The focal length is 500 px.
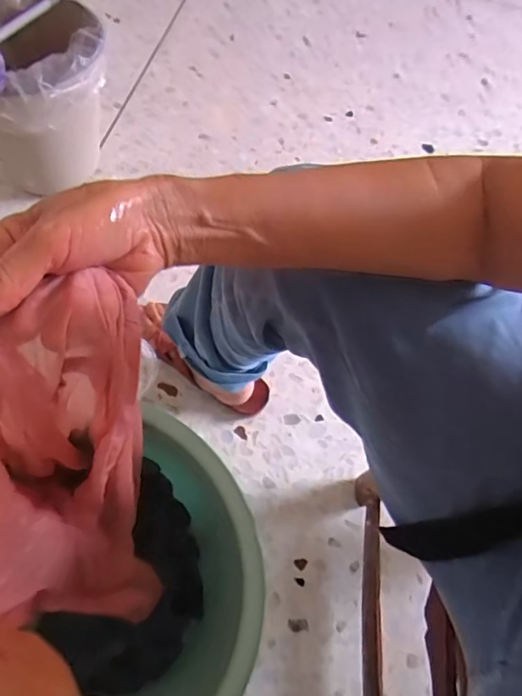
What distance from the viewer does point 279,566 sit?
0.727 meters

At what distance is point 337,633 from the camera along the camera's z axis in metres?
0.708

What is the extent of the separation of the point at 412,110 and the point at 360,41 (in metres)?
0.228

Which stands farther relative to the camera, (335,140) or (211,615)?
(335,140)

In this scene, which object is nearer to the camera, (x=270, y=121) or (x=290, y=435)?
(x=290, y=435)

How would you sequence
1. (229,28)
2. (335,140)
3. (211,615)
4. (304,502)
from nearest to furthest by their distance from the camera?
(211,615), (304,502), (335,140), (229,28)

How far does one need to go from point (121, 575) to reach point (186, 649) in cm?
15.0

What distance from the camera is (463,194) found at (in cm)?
32.5

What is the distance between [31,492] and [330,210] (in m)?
0.337

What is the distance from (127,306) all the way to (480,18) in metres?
1.427

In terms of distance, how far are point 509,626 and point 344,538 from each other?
1.240 ft

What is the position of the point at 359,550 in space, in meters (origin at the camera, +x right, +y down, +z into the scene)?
(0.128, 0.286, 0.756)

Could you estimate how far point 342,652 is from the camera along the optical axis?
2.295 feet

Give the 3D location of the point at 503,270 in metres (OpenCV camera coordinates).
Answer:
(0.143, -0.049, 0.344)

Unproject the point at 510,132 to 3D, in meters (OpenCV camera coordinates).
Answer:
(0.492, -0.448, 1.151)

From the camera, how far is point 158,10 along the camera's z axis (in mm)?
1226

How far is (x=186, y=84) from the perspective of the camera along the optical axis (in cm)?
109.7

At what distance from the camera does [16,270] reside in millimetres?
224

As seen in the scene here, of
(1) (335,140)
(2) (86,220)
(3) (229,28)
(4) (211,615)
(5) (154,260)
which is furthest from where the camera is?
(3) (229,28)

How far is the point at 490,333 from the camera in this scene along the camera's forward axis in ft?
1.255

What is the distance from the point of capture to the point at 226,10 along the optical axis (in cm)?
123.3

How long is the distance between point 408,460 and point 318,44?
3.700 ft

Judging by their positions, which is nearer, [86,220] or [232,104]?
[86,220]
